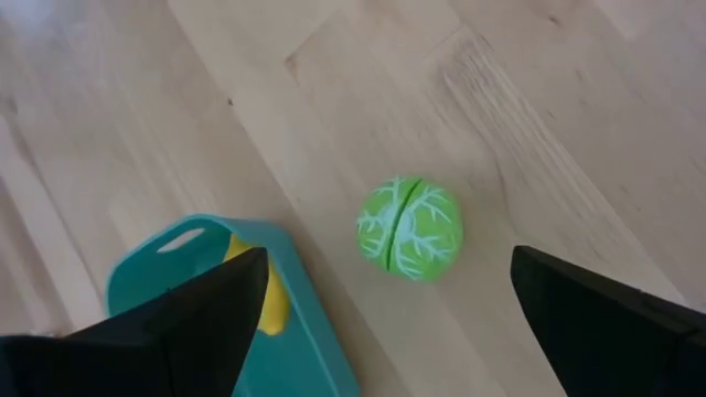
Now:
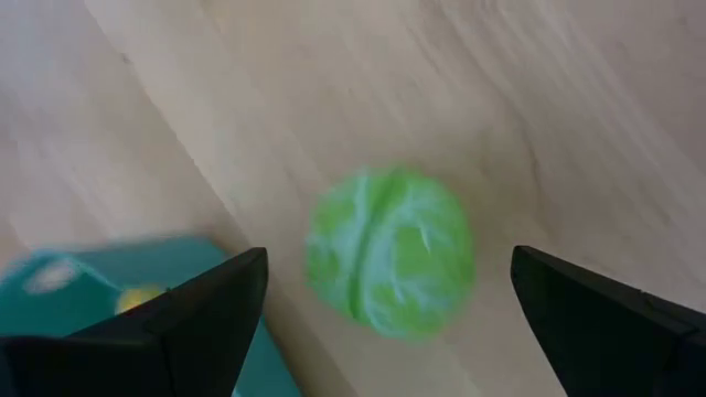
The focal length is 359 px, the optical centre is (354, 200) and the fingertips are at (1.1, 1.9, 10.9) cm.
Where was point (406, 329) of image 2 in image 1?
[420, 271]
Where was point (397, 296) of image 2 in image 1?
[416, 248]
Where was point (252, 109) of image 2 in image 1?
[317, 138]
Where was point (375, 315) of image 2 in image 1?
[401, 262]
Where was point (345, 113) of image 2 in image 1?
[382, 143]
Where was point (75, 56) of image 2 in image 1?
[191, 98]
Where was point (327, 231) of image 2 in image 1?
[373, 211]
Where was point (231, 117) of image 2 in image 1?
[302, 142]
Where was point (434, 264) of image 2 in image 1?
[439, 230]
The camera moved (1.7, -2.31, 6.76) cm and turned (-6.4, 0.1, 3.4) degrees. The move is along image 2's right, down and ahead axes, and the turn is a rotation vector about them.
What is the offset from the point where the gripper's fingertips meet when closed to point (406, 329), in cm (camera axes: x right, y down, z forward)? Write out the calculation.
Same point in image 1: (420, 271)
Lens distortion: small
Corrected for the turn = (420, 271) rotated by (6.4, -0.1, -3.4) degrees = (421, 226)
Shift in y = 226 - 329 = -103 px
Pixels from centre = 226 - 200 = 26 px
Depth = (focal length × move down - pixels from centre × move ahead) / shift = (359 × (-2.31) - 26 × 6.76) / (-103) = (-829.29 - 175.76) / (-103) = -1005.05 / (-103) = 9.8 cm
Right of the camera = (x - centre x) × depth / focal length = (406 - 354) × 9.8 / 359 = 1.4 cm
Down from the camera = (y - centre y) × depth / focal length = (329 - 200) × 9.8 / 359 = 3.5 cm
From the fingertips = (right, down, depth) - fingertips = (1.4, 3.5, 9.8) - (1.1, 1.9, 10.9) = (0.3, 1.6, -1.1) cm
Between the fingers? maybe
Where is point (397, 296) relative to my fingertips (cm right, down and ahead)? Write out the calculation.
Same point in image 1: (416, 248)
Lens distortion: small
Corrected for the turn = (416, 248) rotated by (6.4, -0.1, -3.4) degrees = (416, 204)
Shift in y = 204 - 296 = -92 px
Pixels from centre = 204 - 200 = 4 px
Depth = (focal length × move down - pixels from centre × move ahead) / shift = (359 × (-2.31) - 4 × 6.76) / (-92) = (-829.29 - 27.04) / (-92) = -856.33 / (-92) = 9.3 cm
Right of the camera = (x - centre x) × depth / focal length = (397 - 354) × 9.3 / 359 = 1.1 cm
Down from the camera = (y - centre y) × depth / focal length = (296 - 200) × 9.3 / 359 = 2.5 cm
From the fingertips = (right, down, depth) - fingertips = (1.1, 2.5, 9.3) - (1.1, 1.9, 10.9) = (0.0, 0.6, -1.6) cm
Between the fingers? yes
